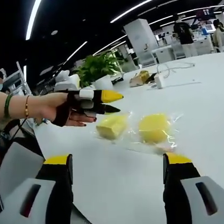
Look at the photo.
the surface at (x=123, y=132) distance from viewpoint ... 358 mm.
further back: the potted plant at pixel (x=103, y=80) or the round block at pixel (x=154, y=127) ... The potted plant.
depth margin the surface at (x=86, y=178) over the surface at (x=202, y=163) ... 113 mm.
